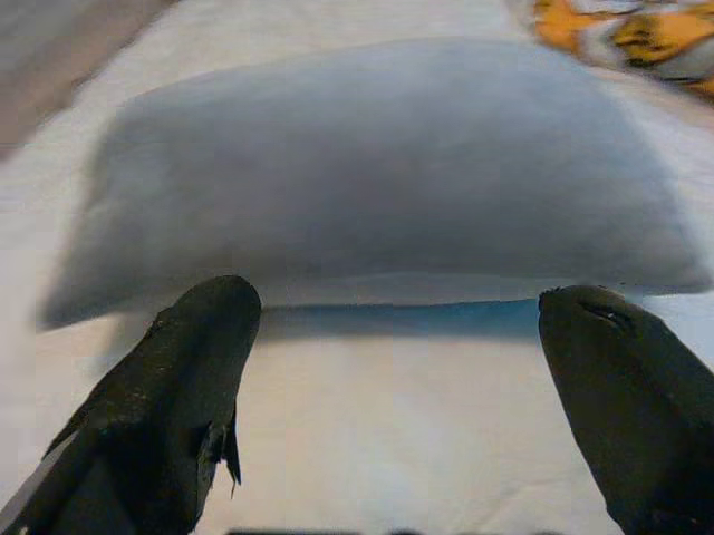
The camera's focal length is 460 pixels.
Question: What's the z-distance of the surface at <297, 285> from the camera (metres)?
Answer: 0.280

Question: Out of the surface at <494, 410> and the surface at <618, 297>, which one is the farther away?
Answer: surface at <494, 410>

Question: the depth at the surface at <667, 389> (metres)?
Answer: 0.063

